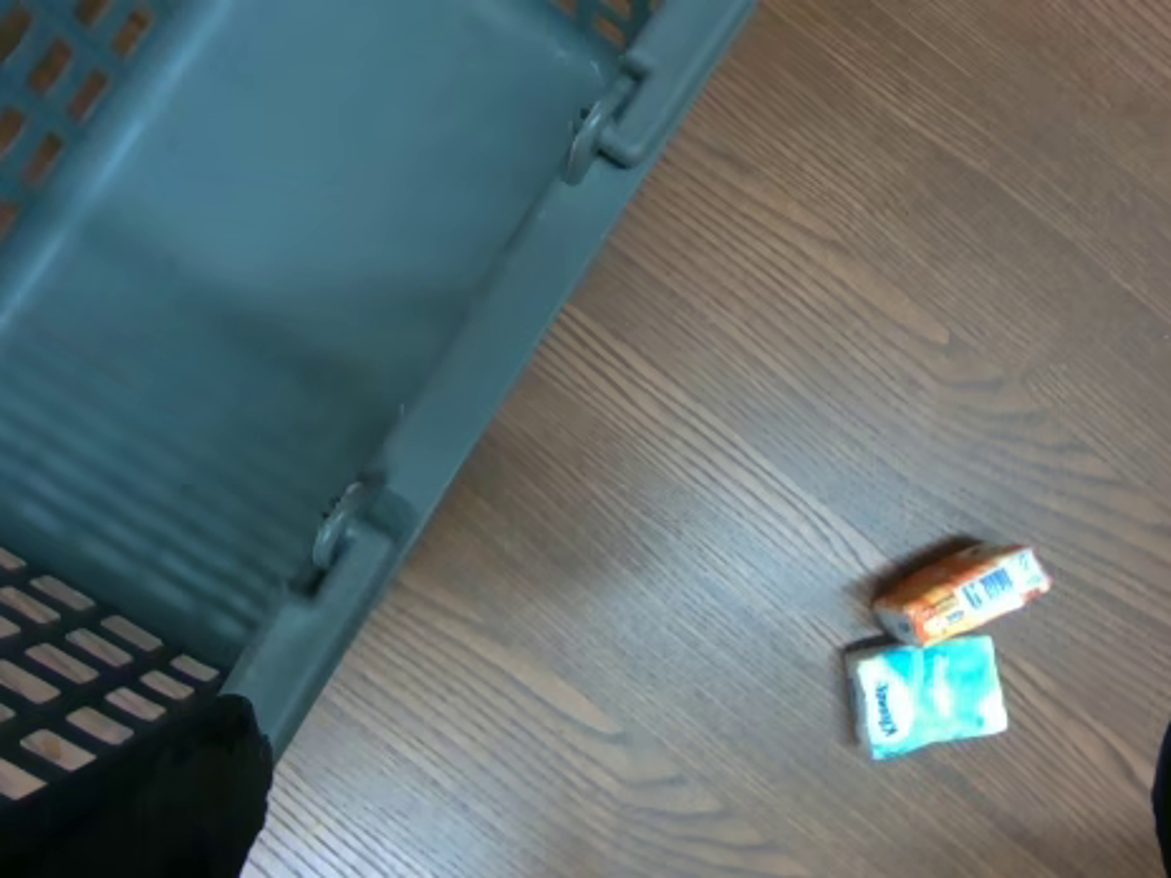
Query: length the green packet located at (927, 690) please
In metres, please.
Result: 0.076m.
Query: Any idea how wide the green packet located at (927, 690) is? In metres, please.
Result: 0.049m.
